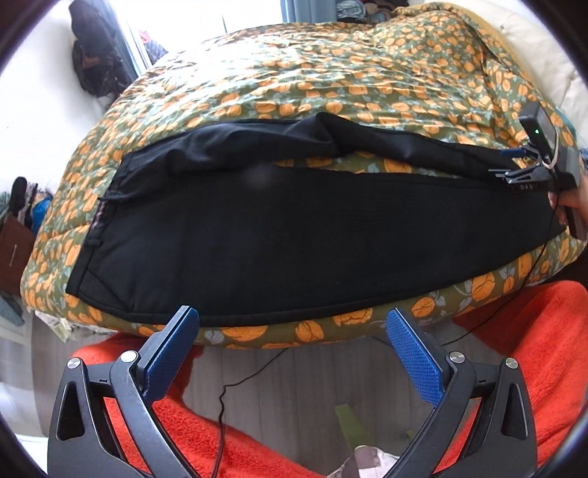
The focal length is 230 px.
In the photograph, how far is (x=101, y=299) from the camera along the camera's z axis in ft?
0.767

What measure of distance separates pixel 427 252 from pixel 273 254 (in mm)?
184

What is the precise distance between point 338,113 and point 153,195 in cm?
38.9

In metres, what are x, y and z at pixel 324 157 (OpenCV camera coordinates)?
(0.051, -0.131, 0.325)

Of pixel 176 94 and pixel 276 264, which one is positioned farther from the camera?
pixel 176 94

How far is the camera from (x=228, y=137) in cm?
29.9

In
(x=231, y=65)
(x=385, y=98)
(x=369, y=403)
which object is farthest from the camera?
(x=231, y=65)

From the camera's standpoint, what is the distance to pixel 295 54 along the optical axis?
0.645 meters

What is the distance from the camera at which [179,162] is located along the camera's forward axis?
0.307 m

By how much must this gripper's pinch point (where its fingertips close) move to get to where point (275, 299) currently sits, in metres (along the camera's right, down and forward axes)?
(-0.016, 0.024, 0.103)

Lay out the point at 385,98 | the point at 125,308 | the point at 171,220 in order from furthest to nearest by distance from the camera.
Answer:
the point at 385,98 → the point at 171,220 → the point at 125,308

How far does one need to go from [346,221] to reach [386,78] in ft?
1.863

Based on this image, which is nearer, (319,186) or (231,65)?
(319,186)

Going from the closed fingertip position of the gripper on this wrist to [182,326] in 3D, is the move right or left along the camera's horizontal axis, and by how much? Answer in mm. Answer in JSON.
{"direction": "left", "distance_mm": 48}

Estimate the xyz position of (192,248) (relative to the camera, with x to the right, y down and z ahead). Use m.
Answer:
(-0.122, 0.006, 0.263)

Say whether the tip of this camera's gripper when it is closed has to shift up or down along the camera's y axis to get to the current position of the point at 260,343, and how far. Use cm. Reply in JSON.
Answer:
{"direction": "down", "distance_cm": 8.0}

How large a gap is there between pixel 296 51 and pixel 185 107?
53.3cm

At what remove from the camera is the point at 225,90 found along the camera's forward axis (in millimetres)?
481

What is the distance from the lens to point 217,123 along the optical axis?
1.381 ft

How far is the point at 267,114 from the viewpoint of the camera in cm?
42.6

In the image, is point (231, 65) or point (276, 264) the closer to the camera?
point (276, 264)

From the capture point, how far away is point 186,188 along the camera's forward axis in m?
0.307

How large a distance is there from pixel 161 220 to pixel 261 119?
273 millimetres

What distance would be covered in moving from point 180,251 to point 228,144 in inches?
6.51

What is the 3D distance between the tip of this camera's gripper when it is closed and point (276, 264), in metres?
0.120

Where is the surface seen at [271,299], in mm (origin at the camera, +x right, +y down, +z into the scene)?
(-20, 59, 233)

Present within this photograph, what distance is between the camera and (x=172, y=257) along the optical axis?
0.850 ft
